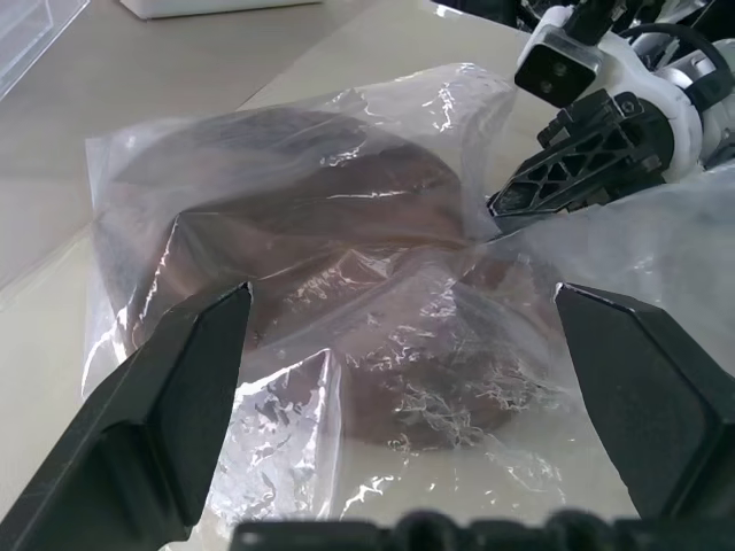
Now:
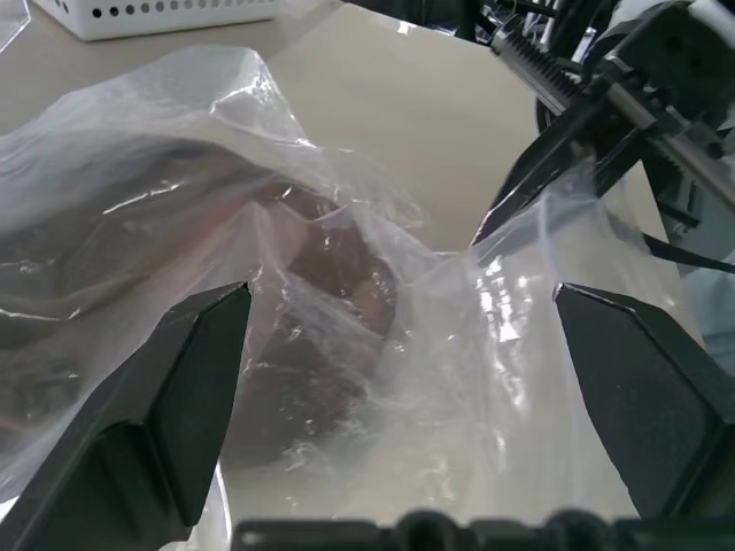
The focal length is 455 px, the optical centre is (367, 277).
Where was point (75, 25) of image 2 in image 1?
[135, 3]
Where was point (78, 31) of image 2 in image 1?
[138, 11]
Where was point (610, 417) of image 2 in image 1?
on the gripper
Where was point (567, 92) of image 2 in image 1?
moved
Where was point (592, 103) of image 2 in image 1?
moved
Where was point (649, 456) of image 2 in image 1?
on the gripper
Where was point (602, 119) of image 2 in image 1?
moved
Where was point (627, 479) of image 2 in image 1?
on the gripper
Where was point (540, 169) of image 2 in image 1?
moved
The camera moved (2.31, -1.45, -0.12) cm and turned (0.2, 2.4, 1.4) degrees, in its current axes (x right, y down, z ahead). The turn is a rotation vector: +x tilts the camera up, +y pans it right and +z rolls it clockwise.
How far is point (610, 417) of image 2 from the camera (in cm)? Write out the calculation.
Same point in image 1: it moves with the camera, so can't triangulate
Estimated depth ~ 8.1 cm
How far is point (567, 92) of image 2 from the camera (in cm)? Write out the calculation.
Same point in image 1: it moved, so can't triangulate
Estimated depth ~ 16.7 cm
